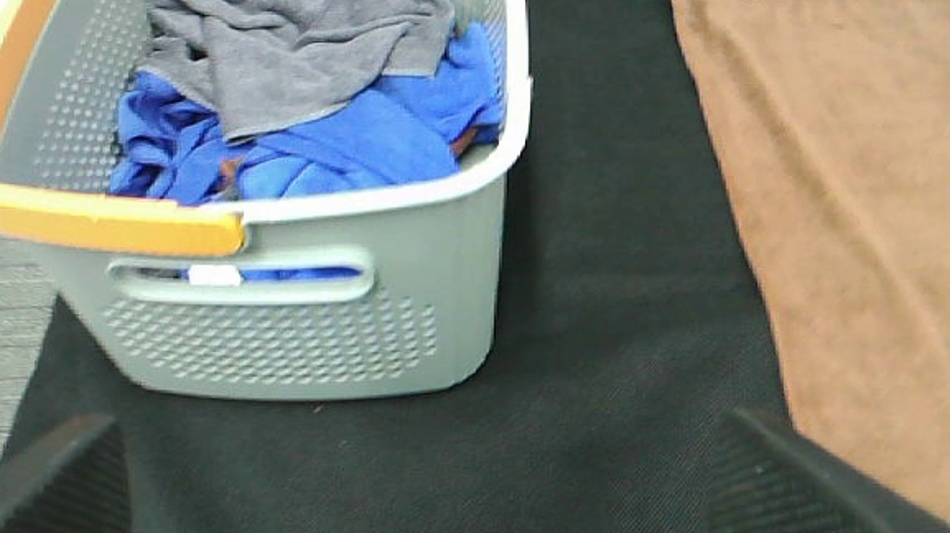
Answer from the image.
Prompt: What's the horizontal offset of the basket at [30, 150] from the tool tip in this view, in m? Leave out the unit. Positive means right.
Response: -0.198

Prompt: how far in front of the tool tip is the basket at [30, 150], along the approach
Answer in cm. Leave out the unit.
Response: 32.0

